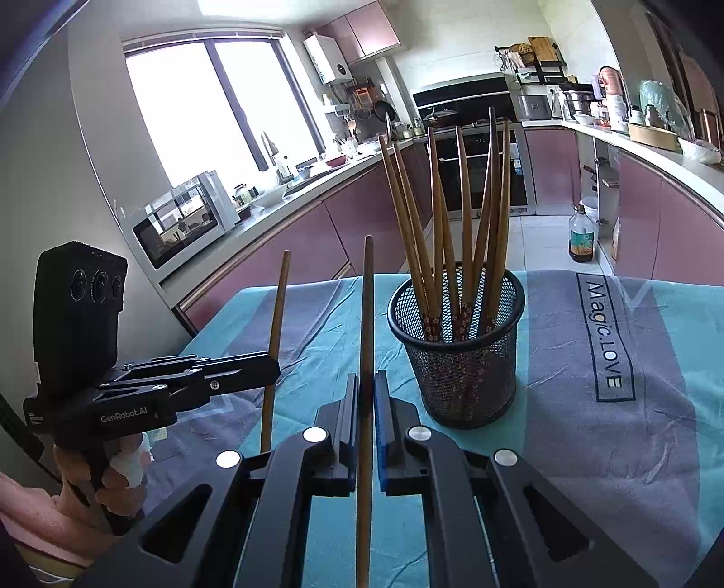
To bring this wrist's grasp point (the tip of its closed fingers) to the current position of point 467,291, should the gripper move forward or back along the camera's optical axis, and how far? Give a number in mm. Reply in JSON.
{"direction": "forward", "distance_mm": 55}

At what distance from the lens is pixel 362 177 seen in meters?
1.352

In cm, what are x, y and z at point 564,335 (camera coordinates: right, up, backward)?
(18.9, -2.1, -21.2)

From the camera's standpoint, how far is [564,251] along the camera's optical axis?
4.602 ft

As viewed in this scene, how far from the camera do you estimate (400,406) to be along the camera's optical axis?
9.7cm

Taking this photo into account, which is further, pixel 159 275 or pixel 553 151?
pixel 553 151

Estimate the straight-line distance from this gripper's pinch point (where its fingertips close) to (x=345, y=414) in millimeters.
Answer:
40

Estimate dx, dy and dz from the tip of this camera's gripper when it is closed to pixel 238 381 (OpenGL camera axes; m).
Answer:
(-0.071, -0.002, -0.011)

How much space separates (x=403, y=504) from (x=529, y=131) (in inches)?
89.44

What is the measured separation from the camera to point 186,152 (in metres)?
1.110

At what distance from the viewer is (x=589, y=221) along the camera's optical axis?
1125 mm

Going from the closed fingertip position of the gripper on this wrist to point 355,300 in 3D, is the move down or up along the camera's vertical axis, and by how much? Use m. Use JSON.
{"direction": "up", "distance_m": 0.054}

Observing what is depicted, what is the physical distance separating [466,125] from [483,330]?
250.2cm

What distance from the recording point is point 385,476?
0.067 metres

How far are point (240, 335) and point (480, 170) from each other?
216.2 cm

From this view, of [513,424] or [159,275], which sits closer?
[513,424]

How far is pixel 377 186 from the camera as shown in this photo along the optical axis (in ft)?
4.910

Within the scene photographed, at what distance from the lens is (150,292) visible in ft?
1.558

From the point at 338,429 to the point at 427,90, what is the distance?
2.792 m

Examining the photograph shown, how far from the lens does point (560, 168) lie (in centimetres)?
149.7

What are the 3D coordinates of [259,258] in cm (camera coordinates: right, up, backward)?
(-32.9, 17.5, -82.7)

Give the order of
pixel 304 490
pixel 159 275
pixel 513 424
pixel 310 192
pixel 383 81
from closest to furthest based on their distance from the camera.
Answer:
pixel 304 490 < pixel 513 424 < pixel 159 275 < pixel 310 192 < pixel 383 81

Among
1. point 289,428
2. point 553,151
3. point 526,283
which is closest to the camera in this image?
point 289,428

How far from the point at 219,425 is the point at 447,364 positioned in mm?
275

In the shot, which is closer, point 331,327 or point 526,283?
point 526,283

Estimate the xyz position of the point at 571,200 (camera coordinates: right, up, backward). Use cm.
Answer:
(164.2, 89.6, -161.2)

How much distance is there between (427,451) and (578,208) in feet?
5.670
